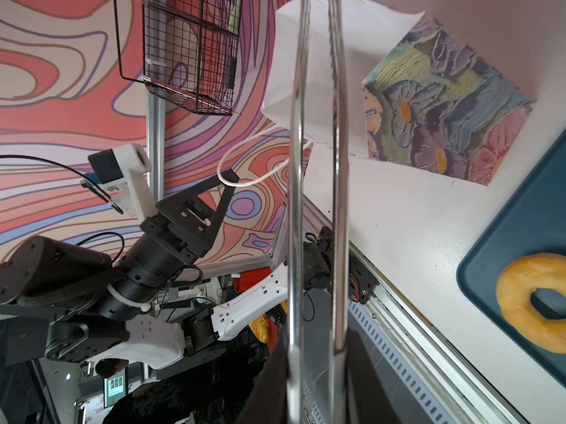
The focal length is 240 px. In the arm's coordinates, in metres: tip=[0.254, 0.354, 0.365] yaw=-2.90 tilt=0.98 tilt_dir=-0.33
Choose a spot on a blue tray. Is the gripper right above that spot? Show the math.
Blue tray: pixel (549, 224)
Spot straight below the gripper: (522, 257)
Error right in the picture ≈ 0.022 m
Error up in the picture ≈ 0.039 m
Picture right, in the arm's axes = (cos(yaw), sin(yaw)) = (cos(-2.90), sin(-2.90)) = (-0.971, -0.239)
Picture up, in the arm's axes = (-sin(yaw), cos(yaw)) = (0.239, -0.971)
Move = error right * picture right + error up * picture up = 0.022 * (-0.971, -0.239) + 0.039 * (0.239, -0.971) = (-0.012, -0.043) m
Goal = tip + move = (0.254, 0.354) + (-0.012, -0.043) = (0.242, 0.311) m
Distance to move = sqrt((-0.012)^2 + (-0.043)^2) = 0.045 m
Lined up (within 0.02 m)? 0.045 >= 0.02, so no
